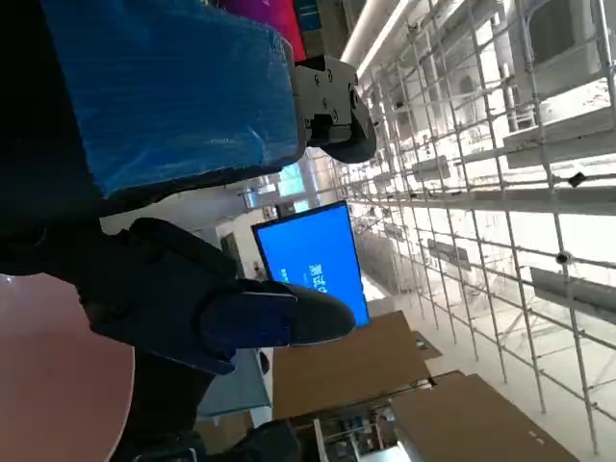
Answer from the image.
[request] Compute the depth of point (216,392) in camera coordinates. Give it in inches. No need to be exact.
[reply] Looks like 44 in.
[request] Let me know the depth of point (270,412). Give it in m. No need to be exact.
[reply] It's 1.29 m away.
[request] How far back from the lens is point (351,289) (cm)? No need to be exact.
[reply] 152 cm.
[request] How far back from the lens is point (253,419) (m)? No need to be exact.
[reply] 1.28 m.
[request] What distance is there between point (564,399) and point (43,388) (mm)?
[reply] Close to 3916 mm.
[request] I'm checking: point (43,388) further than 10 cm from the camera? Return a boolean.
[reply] True
